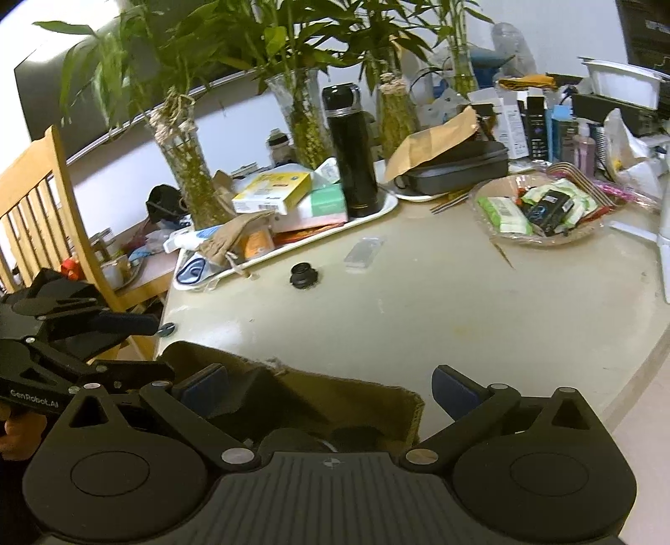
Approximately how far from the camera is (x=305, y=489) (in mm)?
47

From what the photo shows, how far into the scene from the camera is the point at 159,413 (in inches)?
2.57

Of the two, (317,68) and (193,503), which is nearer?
(193,503)

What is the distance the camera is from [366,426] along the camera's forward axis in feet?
0.720

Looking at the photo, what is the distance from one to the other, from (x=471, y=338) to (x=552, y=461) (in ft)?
0.883

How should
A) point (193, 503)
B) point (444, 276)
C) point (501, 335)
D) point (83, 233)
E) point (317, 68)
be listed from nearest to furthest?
1. point (193, 503)
2. point (501, 335)
3. point (444, 276)
4. point (317, 68)
5. point (83, 233)

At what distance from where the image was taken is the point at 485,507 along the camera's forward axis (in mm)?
37

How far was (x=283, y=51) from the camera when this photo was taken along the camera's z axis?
459 millimetres

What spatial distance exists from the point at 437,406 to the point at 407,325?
10.5 centimetres

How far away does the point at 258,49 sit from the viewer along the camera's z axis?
46.2 centimetres

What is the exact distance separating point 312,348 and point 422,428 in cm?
15.1

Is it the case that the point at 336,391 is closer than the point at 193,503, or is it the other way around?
the point at 193,503

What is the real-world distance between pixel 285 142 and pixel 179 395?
38.05 inches

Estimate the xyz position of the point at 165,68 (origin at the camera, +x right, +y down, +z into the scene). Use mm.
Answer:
(-316, -420, 420)

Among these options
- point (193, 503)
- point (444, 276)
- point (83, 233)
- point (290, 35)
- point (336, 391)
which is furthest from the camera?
point (83, 233)

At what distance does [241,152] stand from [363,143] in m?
0.728

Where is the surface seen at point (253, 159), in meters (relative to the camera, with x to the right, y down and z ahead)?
(-0.290, -0.484, 1.062)

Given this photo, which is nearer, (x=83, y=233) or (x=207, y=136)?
(x=83, y=233)

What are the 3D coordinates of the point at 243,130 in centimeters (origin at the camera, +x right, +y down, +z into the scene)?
(-32.4, -58.7, 100.8)

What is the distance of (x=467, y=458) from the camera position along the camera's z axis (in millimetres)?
52

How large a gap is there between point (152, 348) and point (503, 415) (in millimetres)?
894

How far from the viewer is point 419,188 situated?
0.533 m

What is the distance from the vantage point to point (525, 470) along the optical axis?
0.044 metres
